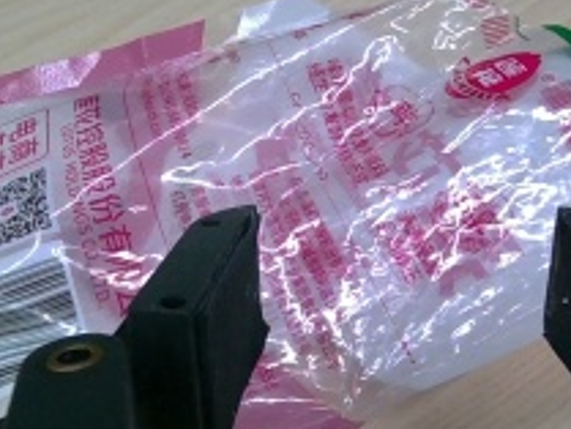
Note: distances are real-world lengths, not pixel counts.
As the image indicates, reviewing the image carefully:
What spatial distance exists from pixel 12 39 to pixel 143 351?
21.7cm

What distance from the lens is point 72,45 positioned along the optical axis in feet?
0.821

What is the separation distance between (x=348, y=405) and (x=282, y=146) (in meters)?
0.075

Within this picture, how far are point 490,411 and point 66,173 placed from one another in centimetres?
12.6

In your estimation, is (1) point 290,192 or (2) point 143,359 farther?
(1) point 290,192

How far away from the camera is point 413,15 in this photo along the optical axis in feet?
0.591

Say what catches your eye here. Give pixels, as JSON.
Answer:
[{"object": "crinkled pink-and-clear plastic pouch", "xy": [337, 200]}]

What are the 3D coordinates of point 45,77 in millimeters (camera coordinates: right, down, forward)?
(-78, -45, 212)

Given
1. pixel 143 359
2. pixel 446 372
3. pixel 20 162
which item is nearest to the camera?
pixel 143 359

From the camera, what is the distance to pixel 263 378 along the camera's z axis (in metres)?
0.137

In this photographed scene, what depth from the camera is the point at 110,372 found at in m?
0.071

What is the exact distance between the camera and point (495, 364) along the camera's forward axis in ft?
0.489

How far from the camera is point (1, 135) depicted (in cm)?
18.4

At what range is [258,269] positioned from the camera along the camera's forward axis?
10.5cm

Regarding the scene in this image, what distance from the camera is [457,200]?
0.491ft

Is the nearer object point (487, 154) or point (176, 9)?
point (487, 154)

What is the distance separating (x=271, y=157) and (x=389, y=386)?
7.2cm

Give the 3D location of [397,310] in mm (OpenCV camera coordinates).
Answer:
(27, 23, 139)
